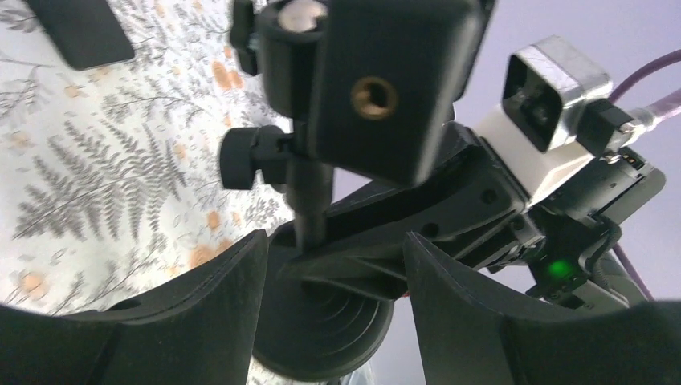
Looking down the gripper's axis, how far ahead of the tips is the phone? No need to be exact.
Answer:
195 mm
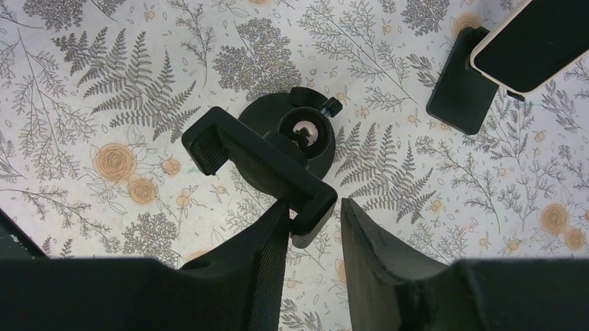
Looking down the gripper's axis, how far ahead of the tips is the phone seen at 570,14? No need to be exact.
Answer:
177 mm
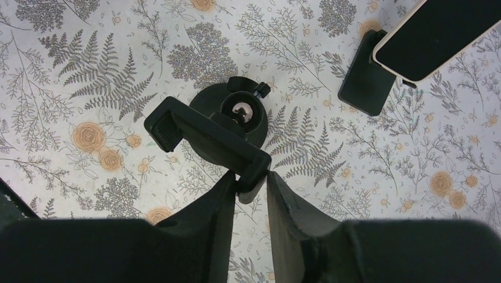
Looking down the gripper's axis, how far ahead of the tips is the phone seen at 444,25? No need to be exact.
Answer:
183 mm
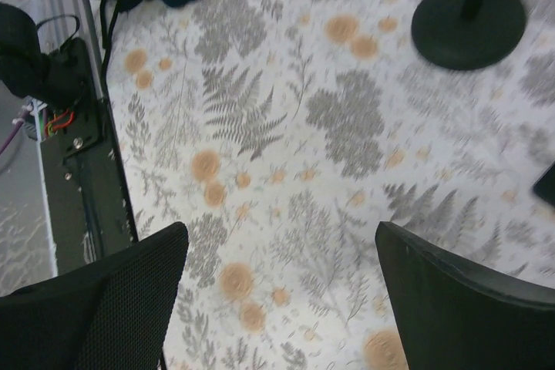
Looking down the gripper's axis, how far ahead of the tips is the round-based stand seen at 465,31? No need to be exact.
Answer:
267 mm
